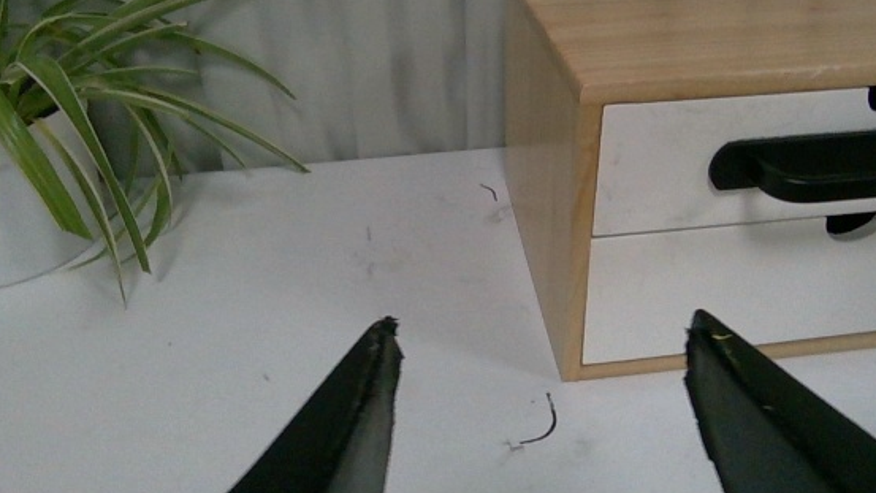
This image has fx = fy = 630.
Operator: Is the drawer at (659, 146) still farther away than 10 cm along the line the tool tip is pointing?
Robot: Yes.
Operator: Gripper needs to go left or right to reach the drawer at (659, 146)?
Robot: right
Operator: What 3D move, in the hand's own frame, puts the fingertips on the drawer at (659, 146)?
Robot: 8.9 cm to the right; 7.6 cm down; 20.8 cm forward.
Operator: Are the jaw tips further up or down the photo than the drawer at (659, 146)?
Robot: Down.
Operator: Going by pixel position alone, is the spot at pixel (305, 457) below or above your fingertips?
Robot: Below.
